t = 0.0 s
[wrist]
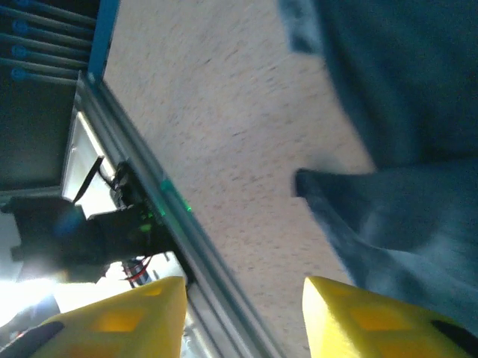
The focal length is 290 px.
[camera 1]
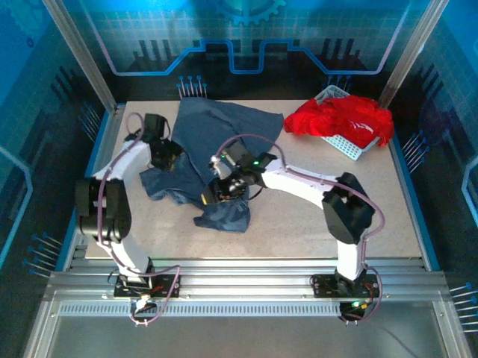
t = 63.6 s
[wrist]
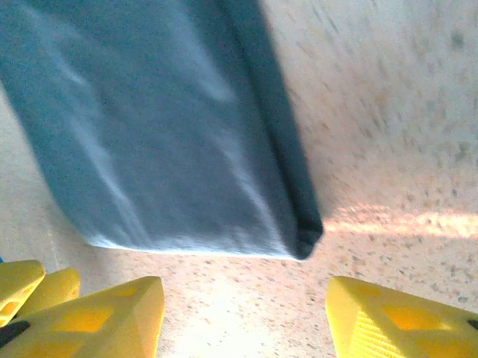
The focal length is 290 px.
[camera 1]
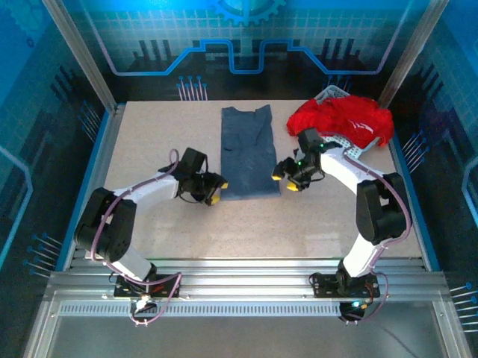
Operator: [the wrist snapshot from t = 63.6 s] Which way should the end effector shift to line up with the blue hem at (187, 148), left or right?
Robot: It's left for the blue hem at (187, 148).
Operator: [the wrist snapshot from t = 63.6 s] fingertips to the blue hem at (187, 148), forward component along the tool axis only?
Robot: Around 0.071 metres forward.
